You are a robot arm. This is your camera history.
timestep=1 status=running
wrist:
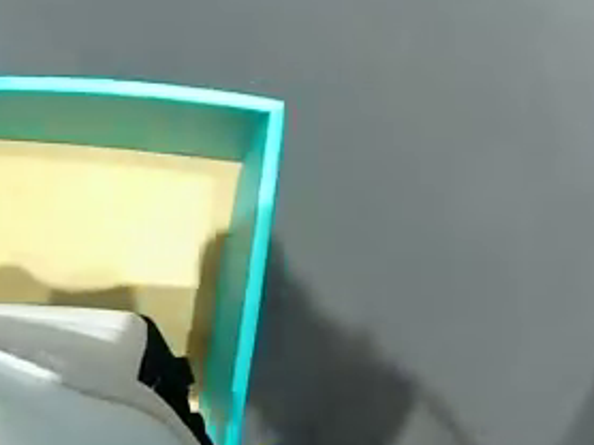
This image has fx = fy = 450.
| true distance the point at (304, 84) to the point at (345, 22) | 84 mm |
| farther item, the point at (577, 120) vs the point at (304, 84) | the point at (577, 120) |
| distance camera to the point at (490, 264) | 418 mm |
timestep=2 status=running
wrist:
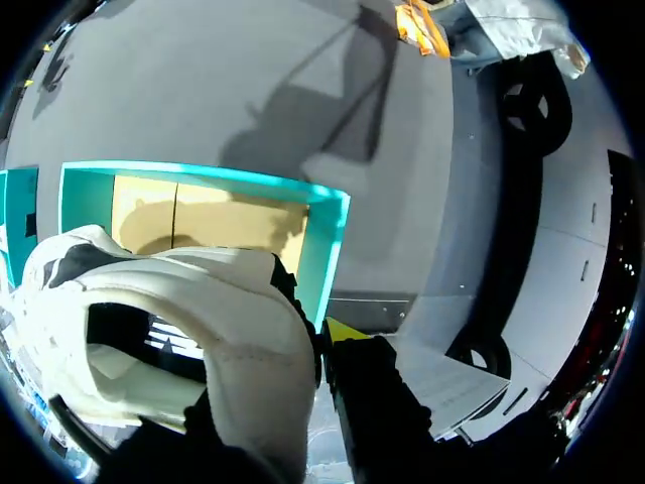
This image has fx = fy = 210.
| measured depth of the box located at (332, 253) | 209 mm |
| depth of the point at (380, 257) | 381 mm |
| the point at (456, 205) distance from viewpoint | 1334 mm |
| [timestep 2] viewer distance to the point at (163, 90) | 226 mm |
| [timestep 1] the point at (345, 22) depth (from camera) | 411 mm |
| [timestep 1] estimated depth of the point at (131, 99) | 239 mm |
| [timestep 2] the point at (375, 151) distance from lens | 334 mm |
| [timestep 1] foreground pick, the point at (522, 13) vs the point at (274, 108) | the point at (274, 108) |
